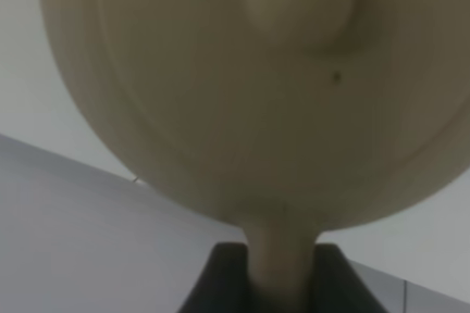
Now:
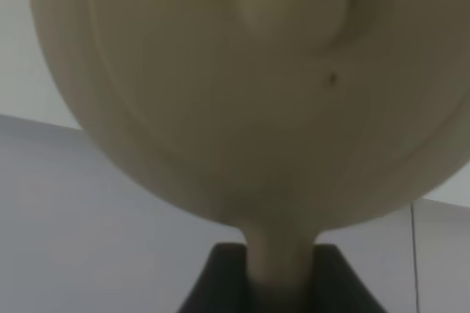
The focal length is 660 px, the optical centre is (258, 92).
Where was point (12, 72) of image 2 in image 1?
[15, 86]
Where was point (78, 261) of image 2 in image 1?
[46, 297]
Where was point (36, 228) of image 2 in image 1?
[9, 255]
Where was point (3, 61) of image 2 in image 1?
[9, 73]
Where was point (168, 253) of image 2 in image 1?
[140, 303]
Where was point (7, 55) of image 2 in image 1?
[13, 68]
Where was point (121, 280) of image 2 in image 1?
out of view
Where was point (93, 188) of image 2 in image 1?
[74, 221]
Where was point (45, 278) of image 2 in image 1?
[8, 310]
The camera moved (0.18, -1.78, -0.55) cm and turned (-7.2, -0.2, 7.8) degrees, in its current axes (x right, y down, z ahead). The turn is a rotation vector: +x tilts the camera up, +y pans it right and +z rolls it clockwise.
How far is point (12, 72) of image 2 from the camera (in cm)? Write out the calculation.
In image 1: (15, 86)
Lens distortion: small
Without the rotation = (15, 86) rotated by (7.2, 0.2, -7.8) degrees = (12, 36)
Parallax in y = 36 - 72 = -36 px
Pixels from centre = 36 - 92 = -56 px
Depth = (focal length * move down - pixels from centre * move ahead) / parallax = (660 * (-1.78) - (-56) * (-0.55)) / (-36) = (-1174.8 - 30.8) / (-36) = -1205.6 / (-36) = 33.5 cm
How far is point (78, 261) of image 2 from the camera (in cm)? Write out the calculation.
In image 1: (46, 297)
Lens distortion: small
Without the rotation = (46, 297) rotated by (7.2, 0.2, -7.8) degrees = (79, 235)
Parallax in y = 235 - 261 = -26 px
Pixels from centre = 235 - 92 = 143 px
Depth = (focal length * move down - pixels from centre * move ahead) / parallax = (660 * (-1.78) - 143 * (-0.55)) / (-26) = (-1174.8 - (-78.65)) / (-26) = -1096.15 / (-26) = 42.2 cm
